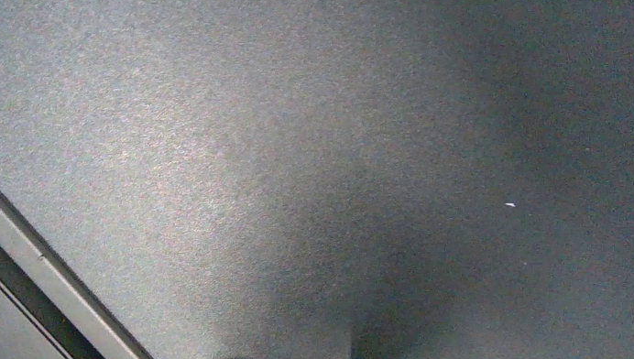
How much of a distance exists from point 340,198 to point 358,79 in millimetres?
30

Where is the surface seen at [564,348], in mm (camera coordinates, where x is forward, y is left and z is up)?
(105, -64, -44)

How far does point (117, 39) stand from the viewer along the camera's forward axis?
9.8cm

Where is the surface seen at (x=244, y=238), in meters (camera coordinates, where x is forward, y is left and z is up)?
(0.105, 0.020, -0.016)

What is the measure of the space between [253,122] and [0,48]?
0.231 feet

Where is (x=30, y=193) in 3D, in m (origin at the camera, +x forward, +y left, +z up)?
(0.106, 0.080, -0.004)

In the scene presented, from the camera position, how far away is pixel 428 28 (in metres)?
0.095

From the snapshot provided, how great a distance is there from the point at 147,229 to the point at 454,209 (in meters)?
0.081

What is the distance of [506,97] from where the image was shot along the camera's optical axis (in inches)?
3.80

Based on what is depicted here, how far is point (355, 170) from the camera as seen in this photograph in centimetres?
10.1

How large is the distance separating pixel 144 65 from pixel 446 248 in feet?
0.296

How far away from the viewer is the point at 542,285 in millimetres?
103

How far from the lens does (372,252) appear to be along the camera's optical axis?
0.104 metres

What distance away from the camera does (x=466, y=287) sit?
10.4cm

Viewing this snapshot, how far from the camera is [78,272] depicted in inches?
4.29

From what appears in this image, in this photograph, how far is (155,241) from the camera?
10.6 centimetres

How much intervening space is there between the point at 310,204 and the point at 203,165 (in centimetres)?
3.0

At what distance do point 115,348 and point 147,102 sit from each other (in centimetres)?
7.1
